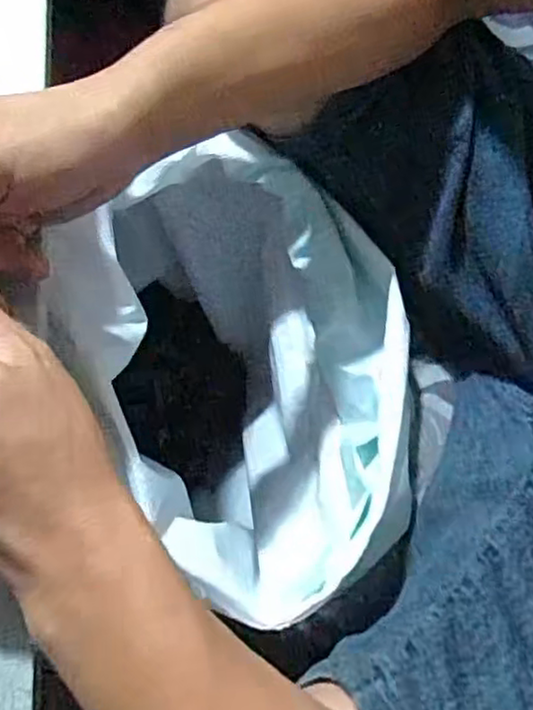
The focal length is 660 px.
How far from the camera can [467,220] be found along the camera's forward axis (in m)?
0.450

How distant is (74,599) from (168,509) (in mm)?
168

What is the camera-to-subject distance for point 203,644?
0.858 feet

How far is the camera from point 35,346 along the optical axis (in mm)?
270

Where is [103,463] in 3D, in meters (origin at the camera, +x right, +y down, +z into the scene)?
(-0.064, 0.039, 0.264)

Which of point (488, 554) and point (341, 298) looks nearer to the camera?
point (488, 554)

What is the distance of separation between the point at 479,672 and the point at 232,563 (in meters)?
0.137

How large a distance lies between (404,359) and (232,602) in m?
0.185

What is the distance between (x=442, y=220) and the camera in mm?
454

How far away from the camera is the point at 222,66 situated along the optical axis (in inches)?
12.34

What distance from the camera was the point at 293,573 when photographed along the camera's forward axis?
0.471 metres

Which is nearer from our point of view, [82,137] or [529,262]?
[82,137]

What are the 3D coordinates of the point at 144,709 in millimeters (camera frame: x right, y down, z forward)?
(-44, 120, 256)

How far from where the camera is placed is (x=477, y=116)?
41.4 centimetres

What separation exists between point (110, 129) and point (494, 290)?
0.966 ft

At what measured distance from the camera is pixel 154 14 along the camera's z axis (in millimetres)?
577

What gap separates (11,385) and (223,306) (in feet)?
1.647

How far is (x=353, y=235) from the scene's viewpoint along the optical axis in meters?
0.482

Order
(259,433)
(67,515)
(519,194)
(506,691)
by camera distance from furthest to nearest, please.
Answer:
(259,433)
(519,194)
(506,691)
(67,515)

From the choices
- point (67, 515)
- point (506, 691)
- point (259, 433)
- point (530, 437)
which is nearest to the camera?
point (67, 515)

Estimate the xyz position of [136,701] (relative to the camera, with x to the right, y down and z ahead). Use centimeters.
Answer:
(-4.7, 11.7, 25.5)

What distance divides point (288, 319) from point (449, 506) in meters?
0.204

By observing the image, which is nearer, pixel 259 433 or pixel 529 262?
pixel 529 262
